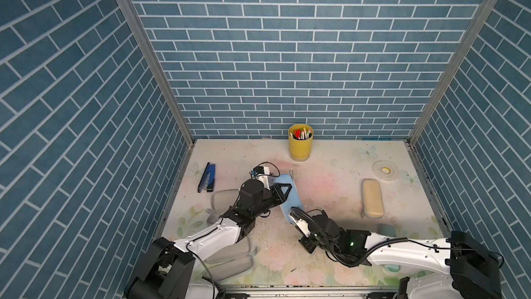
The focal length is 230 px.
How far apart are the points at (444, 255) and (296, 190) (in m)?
0.496
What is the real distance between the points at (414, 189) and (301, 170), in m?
0.530
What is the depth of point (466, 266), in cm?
42.6
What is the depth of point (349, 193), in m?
1.026
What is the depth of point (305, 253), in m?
0.866
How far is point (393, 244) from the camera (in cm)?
52.9
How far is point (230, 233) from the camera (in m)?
0.588
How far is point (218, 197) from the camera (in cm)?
97.9
